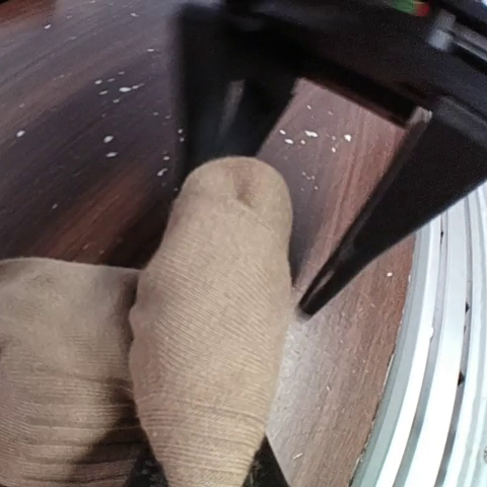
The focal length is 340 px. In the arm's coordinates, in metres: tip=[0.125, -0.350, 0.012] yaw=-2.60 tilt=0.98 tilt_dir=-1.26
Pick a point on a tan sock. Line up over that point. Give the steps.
Tan sock: at (20, 374)
Going straight down, the gripper lands at: (206, 428)
Offset right in the image ≈ -0.053 m
Offset up in the image ≈ 0.010 m
Image right, in the arm's axes = (cos(yaw), sin(yaw)) = (cos(-2.60), sin(-2.60)) = (-0.857, -0.516)
Image up, in the arm's axes = (-sin(yaw), cos(yaw)) = (0.516, -0.857)
Move = offset right * image right + offset up * image up = -0.053 * (-0.857, -0.516) + 0.010 * (0.516, -0.857) = (0.051, 0.019) m
Goal = tip + move = (0.125, -0.350) + (0.051, 0.019) = (0.176, -0.331) m
Length of the move = sqrt(0.051^2 + 0.019^2) = 0.054 m
Already lined up (within 0.02 m)? 0.054 >= 0.02, so no
